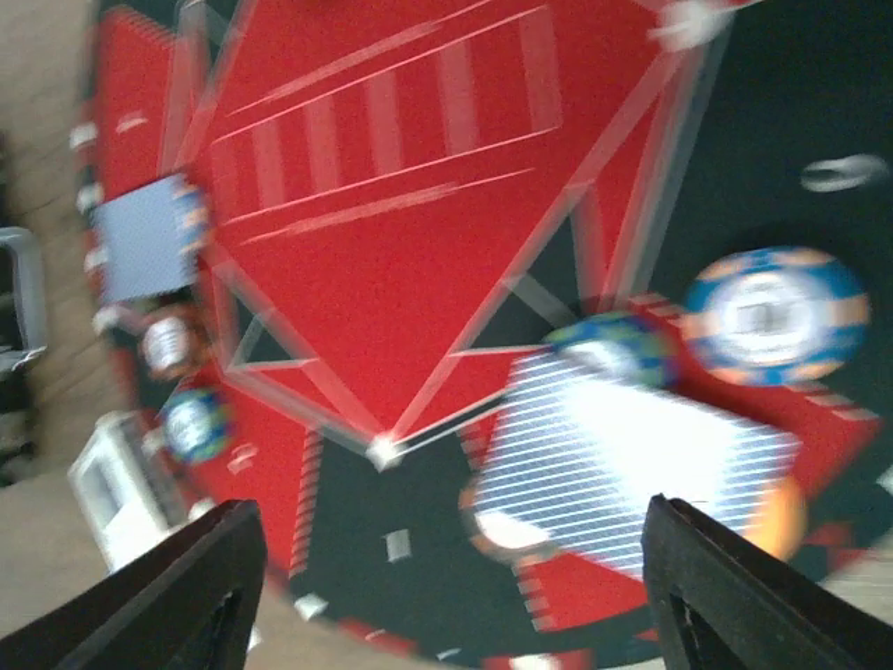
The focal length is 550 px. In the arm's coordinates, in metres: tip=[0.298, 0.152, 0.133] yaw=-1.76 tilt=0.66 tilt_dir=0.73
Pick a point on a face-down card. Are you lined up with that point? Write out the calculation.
Face-down card: at (628, 468)
Spot straight below the gripper: (613, 422)
Offset right in the picture: about 0.005 m
Offset up in the picture: about -0.015 m
Picture right, in the arm's axes = (cos(yaw), sin(yaw)) = (cos(-1.76), sin(-1.76)) = (-0.188, -0.982)
Picture up, in the arm's axes = (-sin(yaw), cos(yaw)) = (0.982, -0.188)
Move = offset right * picture right + offset up * picture up = 0.005 * (-0.188, -0.982) + (-0.015) * (0.982, -0.188) = (-0.016, -0.002) m
New position = tip + move = (0.298, 0.152) + (-0.016, -0.002) = (0.282, 0.150) m
Length of the move = sqrt((-0.016)^2 + (-0.002)^2) = 0.016 m
Lined up (within 0.02 m)? 0.016 < 0.02, so yes
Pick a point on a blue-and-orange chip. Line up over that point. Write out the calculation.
Blue-and-orange chip: at (768, 314)
Spot straight below the gripper: (613, 422)
Offset right in the picture: about 0.044 m
Offset up in the picture: about 0.036 m
Picture right, in the arm's axes = (cos(yaw), sin(yaw)) = (cos(-1.76), sin(-1.76)) = (-0.188, -0.982)
Picture up, in the arm's axes = (-sin(yaw), cos(yaw)) = (0.982, -0.188)
Move = offset right * picture right + offset up * picture up = 0.044 * (-0.188, -0.982) + 0.036 * (0.982, -0.188) = (0.027, -0.050) m
New position = tip + move = (0.298, 0.152) + (0.027, -0.050) = (0.325, 0.102) m
Length of the move = sqrt(0.027^2 + (-0.050)^2) = 0.057 m
Lined up to begin with (within 0.02 m)? 0.057 >= 0.02, so no
